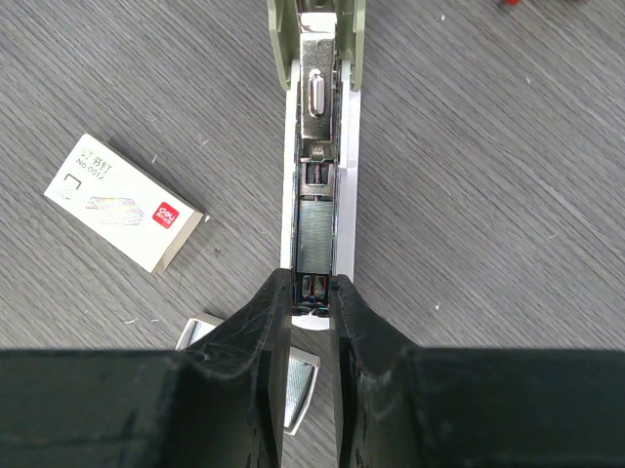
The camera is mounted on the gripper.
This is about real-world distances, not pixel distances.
point-to-point distance the spot at pixel (234, 263)–the spot at pixel (58, 153): 93 millimeters
camera depth of the spot at pixel (421, 142): 177 millimeters
range to the spot at pixel (219, 161): 182 millimeters
viewer distance to the spot at pixel (221, 23): 183 millimeters
the spot at pixel (71, 97) ↔ the spot at pixel (421, 142) distance: 154 millimeters
the spot at pixel (221, 23) to the spot at pixel (239, 70) dist: 22 millimeters
the spot at pixel (234, 263) depth estimate: 181 millimeters
